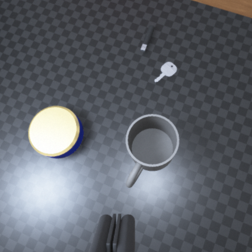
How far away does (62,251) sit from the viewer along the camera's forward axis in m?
0.402

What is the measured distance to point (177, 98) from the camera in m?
0.446

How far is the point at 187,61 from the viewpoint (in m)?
0.462

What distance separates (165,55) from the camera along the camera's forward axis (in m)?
0.470

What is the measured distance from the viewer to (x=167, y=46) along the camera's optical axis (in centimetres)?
47.4

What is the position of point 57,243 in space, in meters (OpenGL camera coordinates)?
(-0.107, -0.185, -0.406)

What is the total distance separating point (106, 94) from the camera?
18.18 inches

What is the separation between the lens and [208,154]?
1.366 ft

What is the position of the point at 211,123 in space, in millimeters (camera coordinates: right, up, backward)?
(146, 4, -429)

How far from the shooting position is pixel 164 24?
1.596 ft

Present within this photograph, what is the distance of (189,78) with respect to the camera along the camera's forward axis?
0.454 metres

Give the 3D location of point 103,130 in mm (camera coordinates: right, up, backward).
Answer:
(-39, -8, -445)

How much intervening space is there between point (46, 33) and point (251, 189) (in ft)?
1.533
